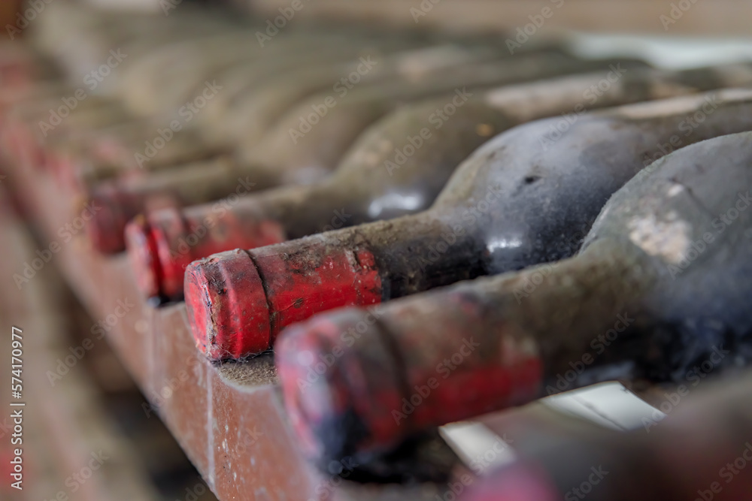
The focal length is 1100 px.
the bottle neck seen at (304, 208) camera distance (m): 0.396
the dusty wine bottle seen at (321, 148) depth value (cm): 48.7
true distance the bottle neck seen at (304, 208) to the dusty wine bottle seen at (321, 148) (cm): 9.6
